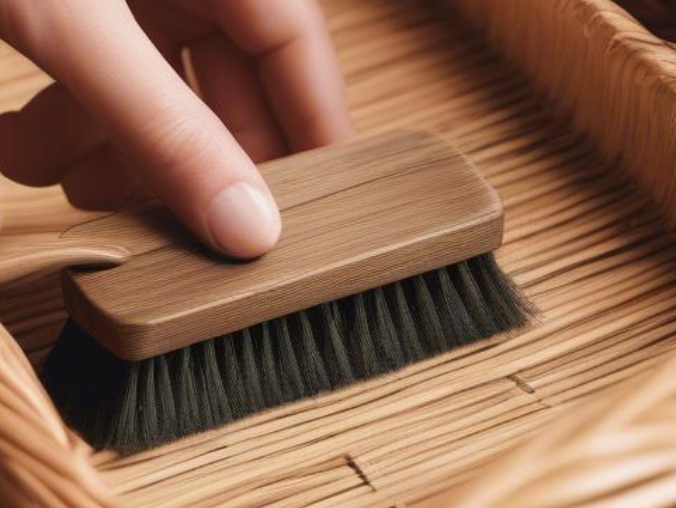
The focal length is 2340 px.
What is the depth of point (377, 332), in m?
0.525
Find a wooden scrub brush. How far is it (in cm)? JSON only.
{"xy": [276, 306], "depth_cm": 50.0}
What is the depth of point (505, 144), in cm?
59.1
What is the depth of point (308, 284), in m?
0.499
